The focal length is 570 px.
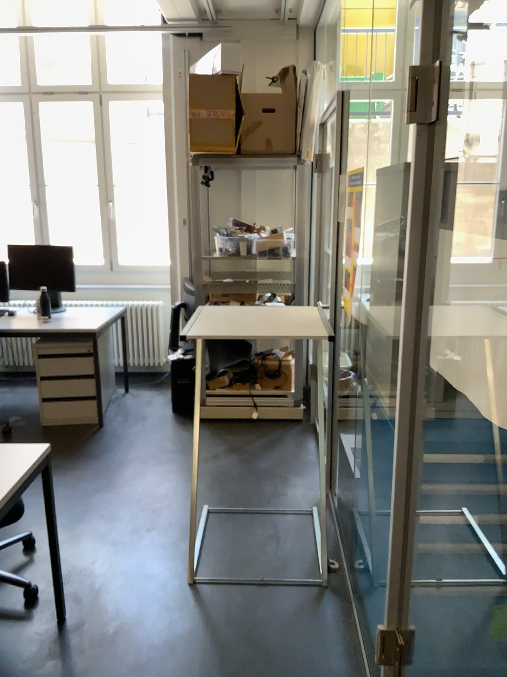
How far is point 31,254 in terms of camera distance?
4.48 m

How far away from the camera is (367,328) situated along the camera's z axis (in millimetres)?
2109

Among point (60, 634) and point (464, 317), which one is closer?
point (464, 317)

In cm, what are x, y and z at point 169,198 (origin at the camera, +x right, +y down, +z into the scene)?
(-68, -108, 465)

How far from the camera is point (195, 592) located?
7.75 feet

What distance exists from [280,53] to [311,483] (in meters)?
3.13

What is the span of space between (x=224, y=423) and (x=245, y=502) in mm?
1155

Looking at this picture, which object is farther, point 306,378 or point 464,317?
point 306,378

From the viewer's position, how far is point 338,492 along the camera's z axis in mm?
3072

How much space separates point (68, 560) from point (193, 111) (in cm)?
271

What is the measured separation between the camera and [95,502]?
10.00ft

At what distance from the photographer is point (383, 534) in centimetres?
199

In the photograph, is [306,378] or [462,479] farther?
[306,378]

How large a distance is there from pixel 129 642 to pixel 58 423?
7.40 feet

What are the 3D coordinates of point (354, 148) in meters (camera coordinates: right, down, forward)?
(0.49, -0.88, 2.75)

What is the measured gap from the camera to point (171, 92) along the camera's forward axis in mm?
4441

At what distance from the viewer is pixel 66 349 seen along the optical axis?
4070mm

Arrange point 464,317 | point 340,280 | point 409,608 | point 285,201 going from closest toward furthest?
point 464,317
point 409,608
point 340,280
point 285,201

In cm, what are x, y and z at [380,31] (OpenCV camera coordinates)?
(94, -219, 416)

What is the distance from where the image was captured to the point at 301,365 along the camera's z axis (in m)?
4.17

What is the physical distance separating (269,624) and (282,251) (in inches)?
96.1

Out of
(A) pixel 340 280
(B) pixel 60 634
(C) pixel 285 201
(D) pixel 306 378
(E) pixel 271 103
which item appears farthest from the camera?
(C) pixel 285 201

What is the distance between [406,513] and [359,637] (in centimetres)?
84
